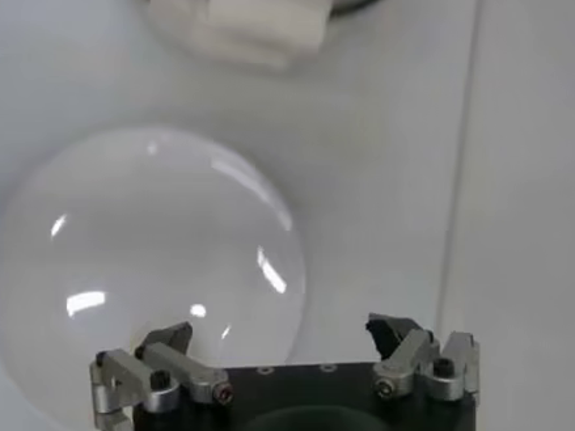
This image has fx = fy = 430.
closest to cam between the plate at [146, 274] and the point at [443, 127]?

the plate at [146, 274]

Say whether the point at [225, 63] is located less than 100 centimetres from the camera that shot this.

yes

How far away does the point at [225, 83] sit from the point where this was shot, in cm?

around 47.9 centimetres

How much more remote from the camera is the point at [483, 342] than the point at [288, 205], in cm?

around 9.7 centimetres

